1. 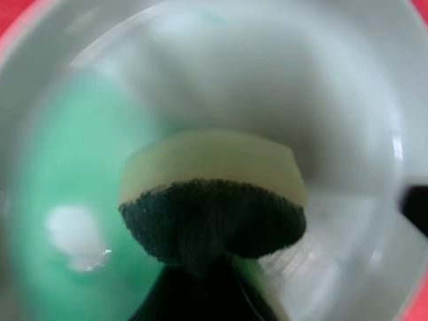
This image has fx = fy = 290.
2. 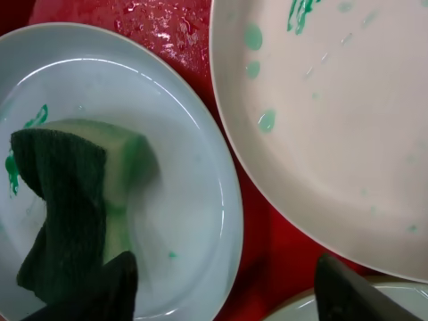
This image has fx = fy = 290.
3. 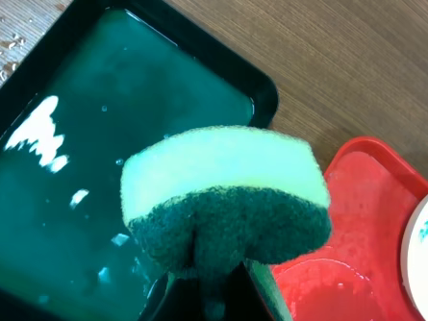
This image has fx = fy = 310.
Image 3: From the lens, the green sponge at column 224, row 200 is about 7.4 centimetres away.
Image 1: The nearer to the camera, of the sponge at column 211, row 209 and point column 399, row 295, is the sponge at column 211, row 209.
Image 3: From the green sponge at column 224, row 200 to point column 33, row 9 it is 29.3 centimetres.
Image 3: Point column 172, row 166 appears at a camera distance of 7.8 centimetres.
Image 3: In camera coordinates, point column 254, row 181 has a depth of 7.5 centimetres.
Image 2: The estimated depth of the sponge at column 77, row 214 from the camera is 14.5 centimetres.
